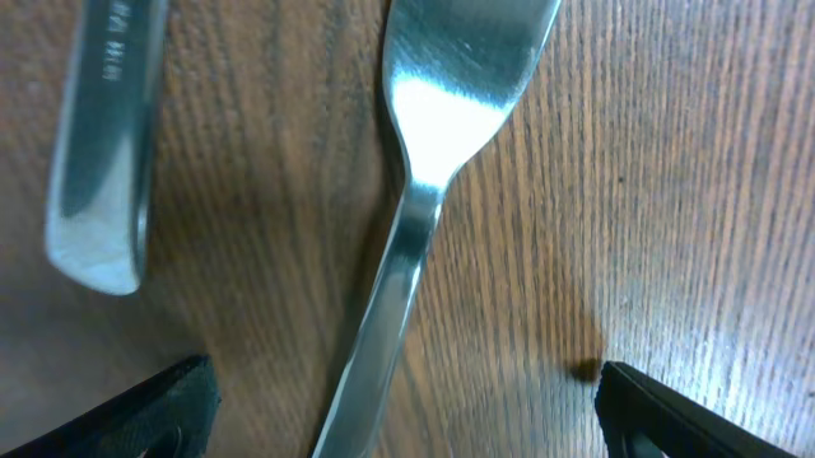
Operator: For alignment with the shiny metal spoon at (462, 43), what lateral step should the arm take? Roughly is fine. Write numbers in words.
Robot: right ten millimetres
